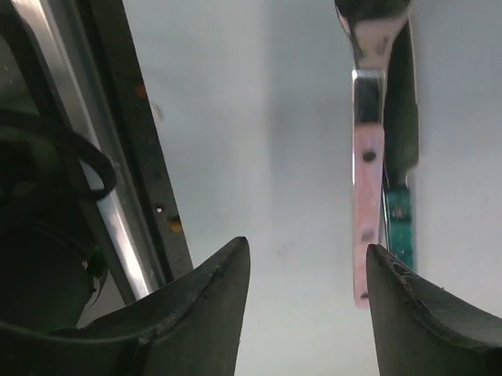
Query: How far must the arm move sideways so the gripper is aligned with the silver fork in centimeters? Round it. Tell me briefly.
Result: Maybe 2 cm to the right.
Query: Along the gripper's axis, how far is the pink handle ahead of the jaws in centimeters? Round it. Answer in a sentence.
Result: The pink handle is 4 cm ahead.
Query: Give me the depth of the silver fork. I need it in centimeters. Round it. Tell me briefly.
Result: About 11 cm.
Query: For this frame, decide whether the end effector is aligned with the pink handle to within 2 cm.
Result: no
